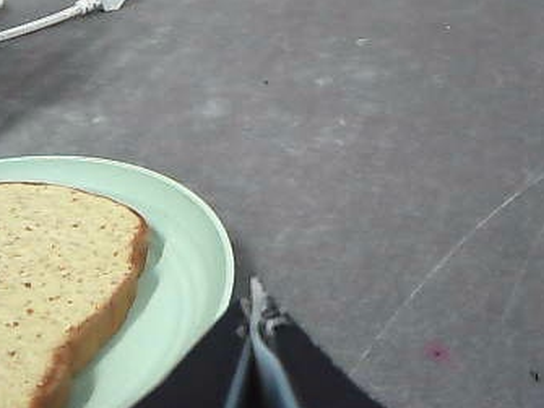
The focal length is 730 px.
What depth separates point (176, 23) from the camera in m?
0.624

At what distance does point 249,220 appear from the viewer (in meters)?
0.381

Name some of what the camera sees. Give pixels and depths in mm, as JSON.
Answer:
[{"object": "plate", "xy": [185, 260], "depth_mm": 340}]

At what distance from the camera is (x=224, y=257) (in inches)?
12.55

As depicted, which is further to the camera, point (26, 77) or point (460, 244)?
point (26, 77)

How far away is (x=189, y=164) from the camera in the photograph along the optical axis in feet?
1.407

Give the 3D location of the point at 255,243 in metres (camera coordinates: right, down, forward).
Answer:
(-0.008, 0.019, 0.365)

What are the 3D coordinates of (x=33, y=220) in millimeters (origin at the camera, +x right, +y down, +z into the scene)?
(-112, 8, 342)

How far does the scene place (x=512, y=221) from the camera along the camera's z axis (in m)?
0.379

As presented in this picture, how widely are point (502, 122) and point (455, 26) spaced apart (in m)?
0.172

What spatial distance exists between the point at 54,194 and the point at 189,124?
13.0 centimetres

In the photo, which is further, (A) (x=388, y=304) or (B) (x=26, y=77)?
(B) (x=26, y=77)

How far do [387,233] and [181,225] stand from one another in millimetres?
103

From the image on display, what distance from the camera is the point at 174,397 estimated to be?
93 mm

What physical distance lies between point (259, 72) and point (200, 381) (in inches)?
18.06

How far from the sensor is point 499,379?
0.291 metres

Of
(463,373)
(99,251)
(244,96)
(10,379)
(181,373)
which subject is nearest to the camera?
(181,373)

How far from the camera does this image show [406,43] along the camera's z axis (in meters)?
0.585
